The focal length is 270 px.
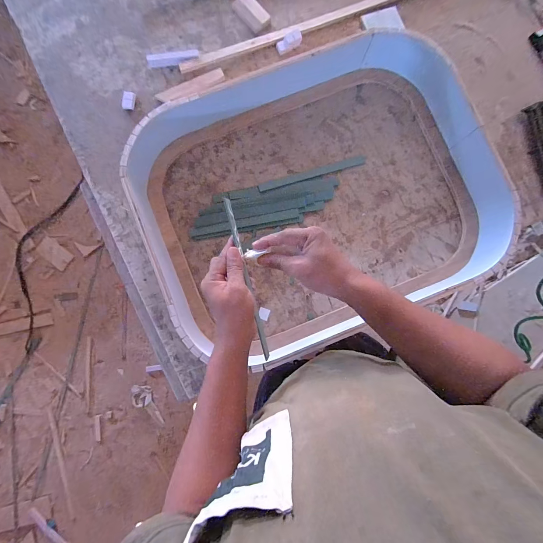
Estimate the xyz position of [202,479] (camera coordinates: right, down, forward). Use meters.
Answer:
(-0.079, 0.238, 0.315)

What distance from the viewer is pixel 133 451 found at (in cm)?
133.9

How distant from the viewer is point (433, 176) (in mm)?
622

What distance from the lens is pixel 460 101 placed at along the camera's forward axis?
0.544 meters

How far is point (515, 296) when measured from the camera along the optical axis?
1245 mm

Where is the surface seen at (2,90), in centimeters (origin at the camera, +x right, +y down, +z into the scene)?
(-137.0, -92.1, 139.8)

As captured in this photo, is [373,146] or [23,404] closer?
[373,146]

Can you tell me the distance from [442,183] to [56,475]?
192.4 cm

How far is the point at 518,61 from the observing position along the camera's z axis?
617 millimetres

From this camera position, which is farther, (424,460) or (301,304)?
(301,304)

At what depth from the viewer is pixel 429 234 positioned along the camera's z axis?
0.615 meters

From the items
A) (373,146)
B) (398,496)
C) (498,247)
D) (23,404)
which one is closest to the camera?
(398,496)

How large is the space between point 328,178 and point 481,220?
0.337 meters

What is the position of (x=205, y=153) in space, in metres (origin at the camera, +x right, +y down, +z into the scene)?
(-0.152, -0.269, 0.627)

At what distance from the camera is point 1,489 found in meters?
1.250

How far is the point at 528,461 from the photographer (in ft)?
0.579

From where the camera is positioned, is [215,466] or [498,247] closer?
[215,466]

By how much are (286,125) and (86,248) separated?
4.219 ft

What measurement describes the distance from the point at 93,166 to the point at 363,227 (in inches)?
24.62

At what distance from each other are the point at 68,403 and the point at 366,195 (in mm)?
1612

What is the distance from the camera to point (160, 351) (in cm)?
61.5

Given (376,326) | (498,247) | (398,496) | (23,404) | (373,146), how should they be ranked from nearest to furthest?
(398,496) < (376,326) < (498,247) < (373,146) < (23,404)

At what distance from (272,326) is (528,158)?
0.684m
